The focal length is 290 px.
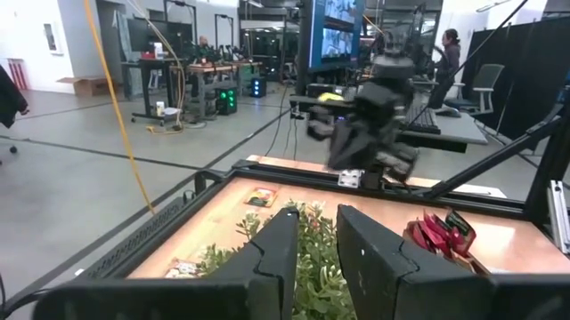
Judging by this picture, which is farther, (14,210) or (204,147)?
(204,147)

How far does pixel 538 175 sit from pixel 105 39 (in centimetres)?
640.6

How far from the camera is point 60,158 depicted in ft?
10.065

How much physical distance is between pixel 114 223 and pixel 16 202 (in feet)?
3.040

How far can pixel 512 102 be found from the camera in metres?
4.048

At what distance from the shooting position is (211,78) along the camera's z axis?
17.105 feet

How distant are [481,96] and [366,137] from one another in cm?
494.2

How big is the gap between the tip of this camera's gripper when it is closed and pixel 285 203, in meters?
0.577

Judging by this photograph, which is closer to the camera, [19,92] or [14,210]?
[14,210]

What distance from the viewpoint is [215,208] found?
0.643 metres

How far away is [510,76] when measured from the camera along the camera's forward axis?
13.394 ft

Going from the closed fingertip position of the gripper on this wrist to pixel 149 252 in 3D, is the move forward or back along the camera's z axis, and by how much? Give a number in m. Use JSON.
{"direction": "forward", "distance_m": 0.380}

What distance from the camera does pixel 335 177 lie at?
79.0 cm

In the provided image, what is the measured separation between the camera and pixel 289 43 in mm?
5773

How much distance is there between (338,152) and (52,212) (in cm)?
255.3

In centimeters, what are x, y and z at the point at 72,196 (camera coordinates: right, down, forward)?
(-178.4, 28.4, 236.7)

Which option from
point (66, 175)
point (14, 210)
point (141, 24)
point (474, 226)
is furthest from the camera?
point (141, 24)

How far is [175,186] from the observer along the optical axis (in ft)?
8.717

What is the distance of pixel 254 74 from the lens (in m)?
5.964

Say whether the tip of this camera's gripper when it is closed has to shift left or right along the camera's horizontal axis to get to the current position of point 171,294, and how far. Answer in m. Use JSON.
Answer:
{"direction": "left", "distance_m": 0.024}

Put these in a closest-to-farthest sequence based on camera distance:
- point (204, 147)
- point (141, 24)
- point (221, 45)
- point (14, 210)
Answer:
point (14, 210) → point (204, 147) → point (141, 24) → point (221, 45)

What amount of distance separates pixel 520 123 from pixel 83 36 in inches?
297.25

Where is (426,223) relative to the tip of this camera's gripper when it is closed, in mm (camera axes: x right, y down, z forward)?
(237, 89, 400)

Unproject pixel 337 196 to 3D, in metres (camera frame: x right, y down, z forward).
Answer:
(0.127, 0.084, 0.728)

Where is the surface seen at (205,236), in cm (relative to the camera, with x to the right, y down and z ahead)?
(-15.6, 14.1, 54.5)

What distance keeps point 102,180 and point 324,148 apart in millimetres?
2421

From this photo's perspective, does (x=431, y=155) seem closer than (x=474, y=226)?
No
